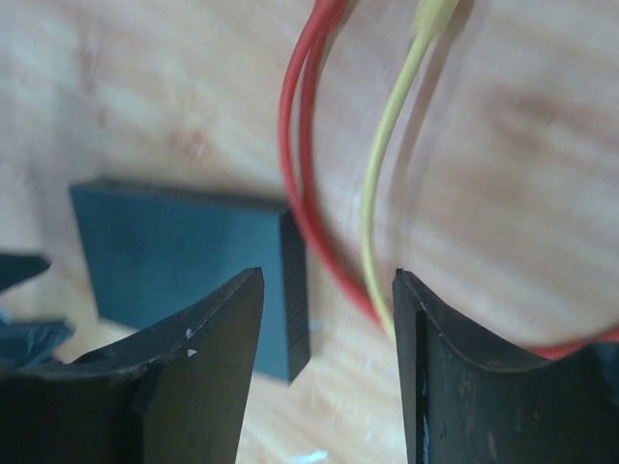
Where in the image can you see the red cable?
(305, 193)

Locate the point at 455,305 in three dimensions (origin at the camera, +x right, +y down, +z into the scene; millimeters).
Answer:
(70, 36, 195)

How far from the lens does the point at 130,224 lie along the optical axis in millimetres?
252

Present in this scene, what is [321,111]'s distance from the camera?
196 millimetres

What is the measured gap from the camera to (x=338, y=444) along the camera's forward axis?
0.866 feet

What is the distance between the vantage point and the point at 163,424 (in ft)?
0.23

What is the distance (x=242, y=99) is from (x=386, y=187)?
0.289 feet

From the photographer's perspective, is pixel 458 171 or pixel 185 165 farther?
pixel 185 165

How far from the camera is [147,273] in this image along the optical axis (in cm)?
25.9

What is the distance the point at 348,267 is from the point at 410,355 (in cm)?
11.7

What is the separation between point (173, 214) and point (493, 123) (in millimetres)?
167

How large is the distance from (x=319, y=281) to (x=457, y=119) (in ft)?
0.37

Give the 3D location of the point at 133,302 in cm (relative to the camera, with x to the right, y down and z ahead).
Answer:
(-11.2, 4.5, 27.5)

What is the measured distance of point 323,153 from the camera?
0.20 m

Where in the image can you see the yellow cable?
[368, 193]

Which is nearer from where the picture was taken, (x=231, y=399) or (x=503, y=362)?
(x=503, y=362)

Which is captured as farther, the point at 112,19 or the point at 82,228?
the point at 82,228

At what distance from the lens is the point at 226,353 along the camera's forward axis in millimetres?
103

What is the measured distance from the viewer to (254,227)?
0.21 m
